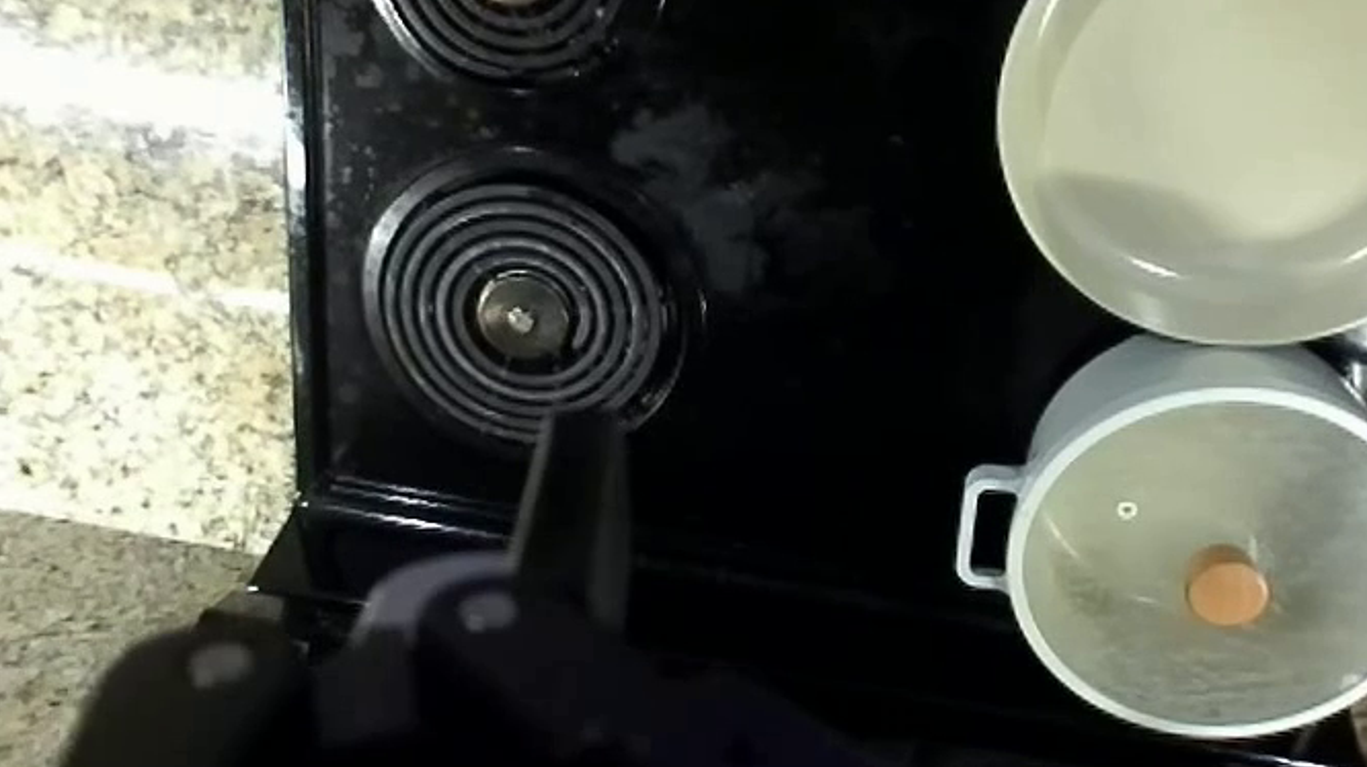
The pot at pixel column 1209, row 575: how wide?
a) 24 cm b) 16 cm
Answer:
a)
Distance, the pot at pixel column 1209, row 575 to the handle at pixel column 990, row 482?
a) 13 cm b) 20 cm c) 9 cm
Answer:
a)
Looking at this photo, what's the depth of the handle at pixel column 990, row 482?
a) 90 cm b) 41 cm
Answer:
a)
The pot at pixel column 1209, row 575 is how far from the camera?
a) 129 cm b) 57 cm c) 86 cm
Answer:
c)
